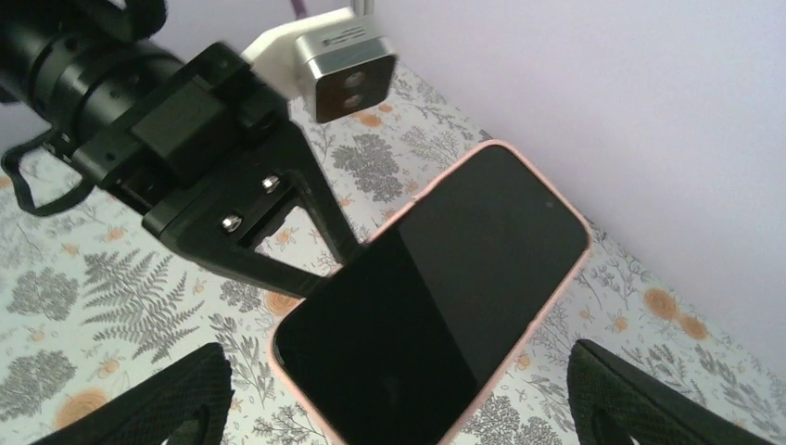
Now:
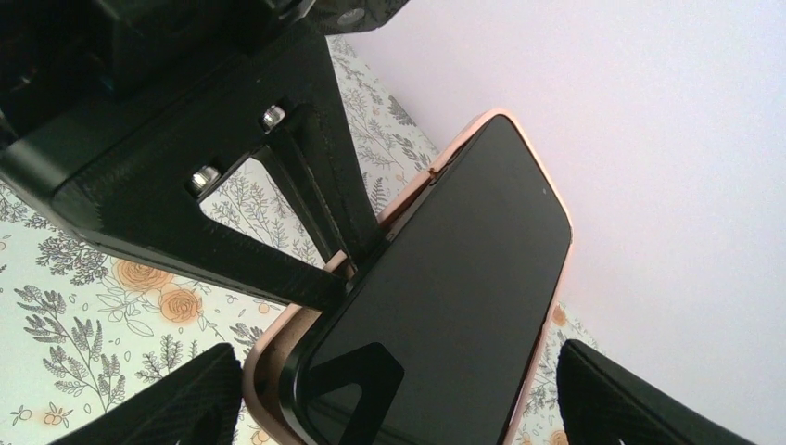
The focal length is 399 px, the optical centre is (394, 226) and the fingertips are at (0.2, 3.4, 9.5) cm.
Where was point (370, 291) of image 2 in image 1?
[345, 285]
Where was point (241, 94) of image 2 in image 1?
[248, 173]
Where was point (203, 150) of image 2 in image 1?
[226, 206]
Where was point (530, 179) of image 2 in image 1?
[530, 195]
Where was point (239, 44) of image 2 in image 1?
[245, 147]
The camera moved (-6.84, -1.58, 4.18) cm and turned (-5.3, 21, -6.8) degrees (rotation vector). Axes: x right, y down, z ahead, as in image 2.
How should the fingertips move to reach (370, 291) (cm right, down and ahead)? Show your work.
In image 1: (345, 285)
Lens distortion: small
Without the rotation = (345, 285) rotated by (5.3, -21, 6.8) degrees = (178, 236)
Shift in x = 178 − 370 = -192 px
Pixels from centre = 178 − 394 = -216 px
Depth = (focal length × move right − pixels from centre × move ahead) / shift = (399 × (-6.84) − (-216) × 4.18) / (-192) = (-2729.16 − (-902.88)) / (-192) = -1826.28 / (-192) = 9.5 cm
Right of the camera = (x − centre x) × depth / focal length = (370 − 394) × 9.5 / 399 = -0.6 cm
Down from the camera = (y − centre y) × depth / focal length = (291 − 226) × 9.5 / 399 = 1.5 cm
From the fingertips = (right, down, depth) − fingertips = (-0.6, 1.5, 9.5) − (0.2, 3.4, 9.5) = (-0.8, -1.9, 0.0) cm
Between the fingers? maybe
